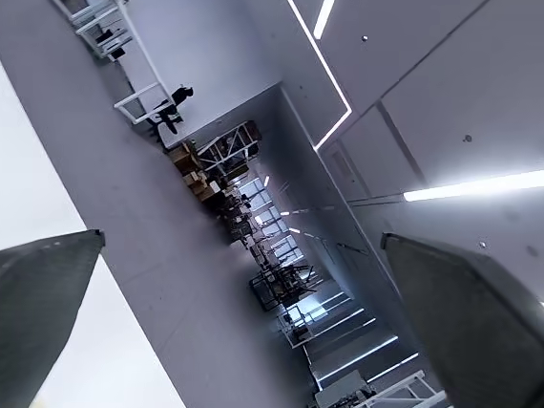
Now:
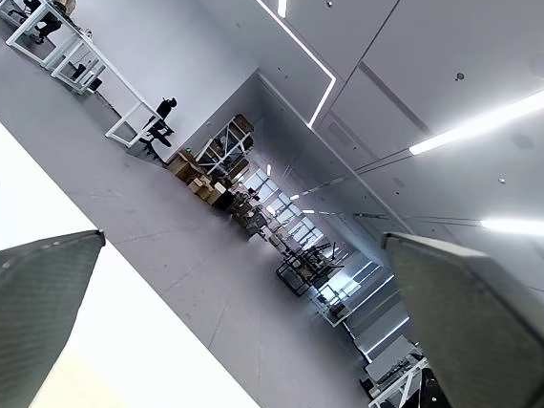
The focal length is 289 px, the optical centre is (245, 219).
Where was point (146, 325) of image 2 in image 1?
[95, 313]
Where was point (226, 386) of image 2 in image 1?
[165, 395]
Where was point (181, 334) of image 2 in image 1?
[131, 330]
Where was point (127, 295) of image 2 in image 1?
hidden
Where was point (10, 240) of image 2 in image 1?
out of view
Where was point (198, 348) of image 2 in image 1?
[145, 348]
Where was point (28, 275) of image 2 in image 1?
on the gripper
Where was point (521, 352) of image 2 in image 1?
on the gripper
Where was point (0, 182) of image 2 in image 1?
out of view
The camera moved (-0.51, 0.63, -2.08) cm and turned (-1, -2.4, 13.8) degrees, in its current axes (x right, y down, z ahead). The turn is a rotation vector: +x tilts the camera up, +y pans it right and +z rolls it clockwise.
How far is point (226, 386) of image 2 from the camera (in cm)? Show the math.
Match in image 1: (165, 395)
Lens distortion: small
Corrected for the turn = (165, 395) rotated by (1, 2.4, -13.8) degrees = (221, 399)
Parallax in y = 399 − 386 = 13 px
Pixels from centre = 399 − 219 = 180 px
Depth = (focal length × move down − pixels from centre × move ahead) / parallax = (289 × 0.63 − 180 × (-2.08)) / 13 = (182.07 − (-374.4)) / 13 = 556.47 / 13 = 42.8 cm
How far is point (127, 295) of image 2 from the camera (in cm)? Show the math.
Match in image 1: hidden, so can't triangulate
Depth ≈ 39.7 cm
